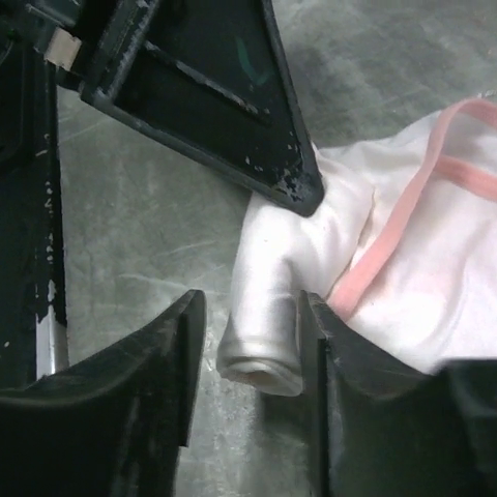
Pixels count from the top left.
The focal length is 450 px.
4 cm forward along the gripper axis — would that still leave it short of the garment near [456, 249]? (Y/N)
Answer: N
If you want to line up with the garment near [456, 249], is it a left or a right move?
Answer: Relative to the end effector, the garment near [456, 249] falls on the right.
